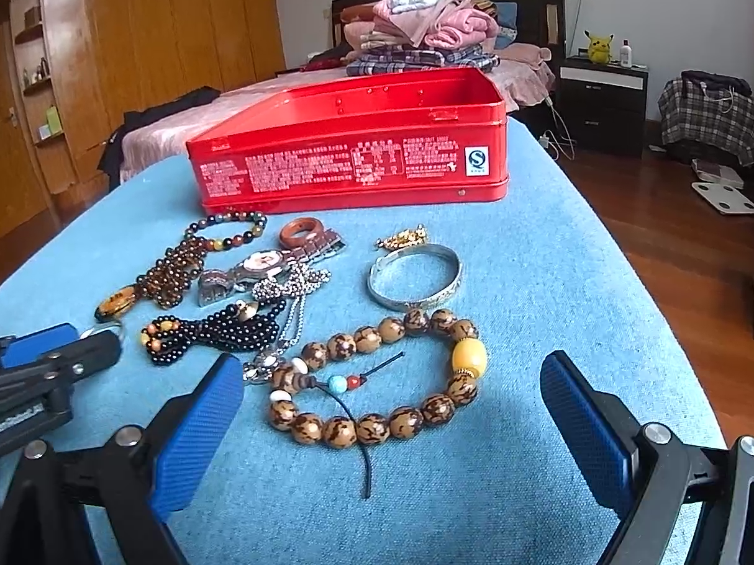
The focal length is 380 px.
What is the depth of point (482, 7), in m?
1.622
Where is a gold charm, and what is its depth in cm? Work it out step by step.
Pixel: (407, 237)
Opposite edges: (379, 247), (427, 232)
Size in pixels = sqrt((427 - 379)**2 + (247 - 232)**2) = 50 px
Physical size ~ 2.9 cm
Depth = focal length * physical size / size in pixels = 380 * 2.9 / 50 = 22.0 cm
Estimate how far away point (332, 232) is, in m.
0.225
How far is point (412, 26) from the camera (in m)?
1.260
